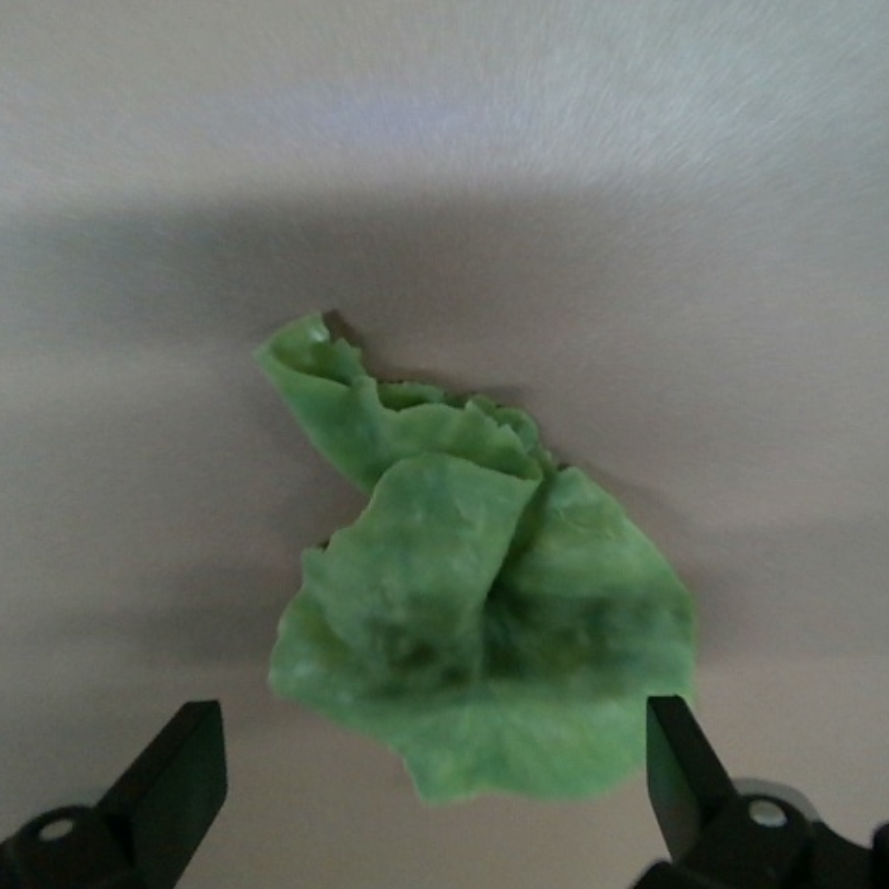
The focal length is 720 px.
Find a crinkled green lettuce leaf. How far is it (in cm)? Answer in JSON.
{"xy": [489, 625], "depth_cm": 16.3}
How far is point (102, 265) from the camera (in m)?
0.149
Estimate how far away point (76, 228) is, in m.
0.147
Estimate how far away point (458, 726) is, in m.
0.169
